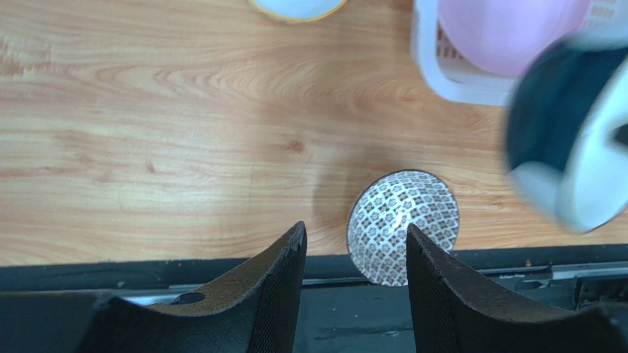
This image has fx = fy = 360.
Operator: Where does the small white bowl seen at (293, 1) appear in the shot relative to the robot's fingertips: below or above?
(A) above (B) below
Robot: (A)
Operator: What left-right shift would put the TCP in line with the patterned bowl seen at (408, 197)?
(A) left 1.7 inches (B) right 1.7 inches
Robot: (B)
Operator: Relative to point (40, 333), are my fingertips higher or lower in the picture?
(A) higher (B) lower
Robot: (A)
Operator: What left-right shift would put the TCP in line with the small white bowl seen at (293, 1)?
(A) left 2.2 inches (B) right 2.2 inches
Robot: (A)
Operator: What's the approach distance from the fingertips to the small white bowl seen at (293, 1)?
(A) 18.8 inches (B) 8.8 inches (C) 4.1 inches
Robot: (B)
